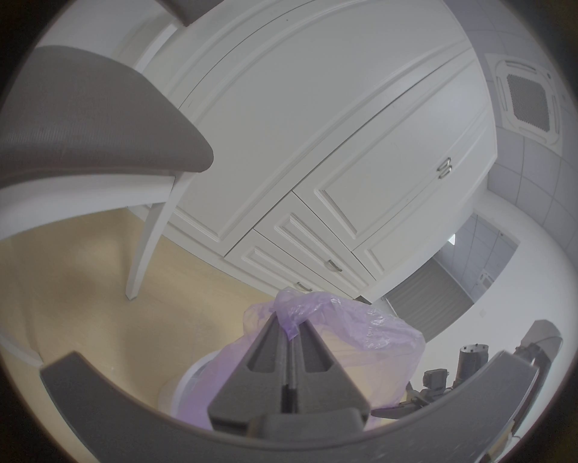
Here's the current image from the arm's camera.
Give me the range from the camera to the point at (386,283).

It's 191.2 cm away.

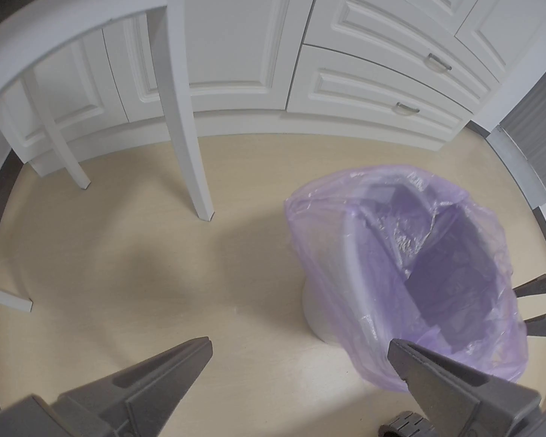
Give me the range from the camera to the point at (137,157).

It's 47.7 cm away.

